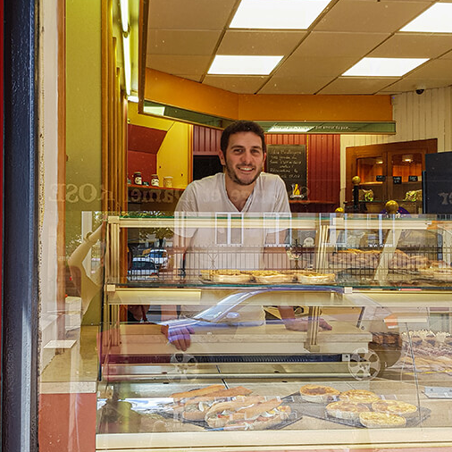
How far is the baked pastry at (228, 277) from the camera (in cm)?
223.5
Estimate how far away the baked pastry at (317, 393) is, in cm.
183.5
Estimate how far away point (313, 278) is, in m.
2.26
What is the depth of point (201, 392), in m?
1.82
